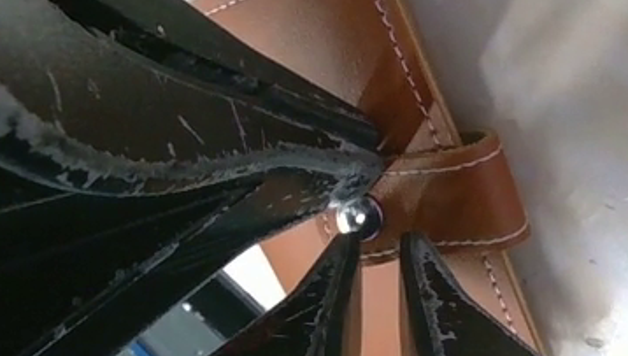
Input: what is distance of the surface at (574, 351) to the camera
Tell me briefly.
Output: Maybe 16.1 centimeters.
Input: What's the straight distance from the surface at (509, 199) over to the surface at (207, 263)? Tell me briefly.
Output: Around 5.8 centimeters.
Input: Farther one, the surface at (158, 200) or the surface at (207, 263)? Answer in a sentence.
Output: The surface at (207, 263) sits farther back.
